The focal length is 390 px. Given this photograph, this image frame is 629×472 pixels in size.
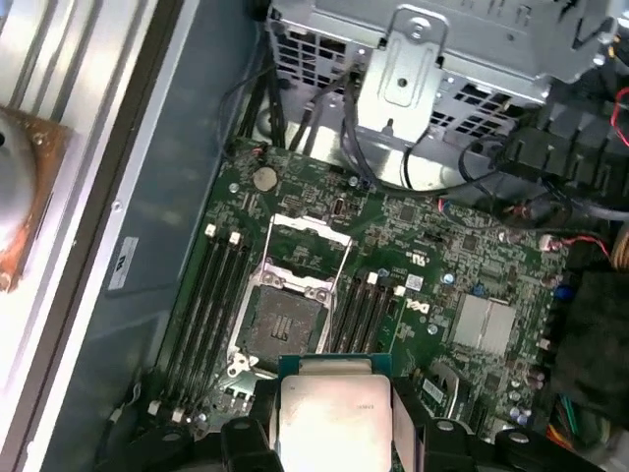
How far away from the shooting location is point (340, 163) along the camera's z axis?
345 mm

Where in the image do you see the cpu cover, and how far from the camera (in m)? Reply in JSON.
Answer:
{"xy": [305, 224], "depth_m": 0.281}

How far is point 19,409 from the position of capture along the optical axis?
17.2 cm

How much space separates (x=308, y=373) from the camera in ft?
0.49

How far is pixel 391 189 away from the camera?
1.048 feet

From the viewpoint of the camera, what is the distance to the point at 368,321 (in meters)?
0.32

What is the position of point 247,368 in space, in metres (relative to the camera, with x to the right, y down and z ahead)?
(-0.053, 0.104, 0.318)

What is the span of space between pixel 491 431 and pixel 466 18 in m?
0.32

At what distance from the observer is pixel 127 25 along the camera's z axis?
13.91 inches

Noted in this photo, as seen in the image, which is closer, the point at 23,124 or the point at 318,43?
the point at 318,43

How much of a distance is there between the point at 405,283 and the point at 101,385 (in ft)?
0.76

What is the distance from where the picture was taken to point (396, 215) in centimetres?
33.0

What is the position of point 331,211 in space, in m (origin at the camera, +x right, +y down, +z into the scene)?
(0.016, -0.024, 0.329)

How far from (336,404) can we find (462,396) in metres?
0.15

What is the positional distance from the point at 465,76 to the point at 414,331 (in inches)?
7.80

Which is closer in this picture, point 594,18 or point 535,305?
point 594,18

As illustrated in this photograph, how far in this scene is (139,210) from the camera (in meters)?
0.21
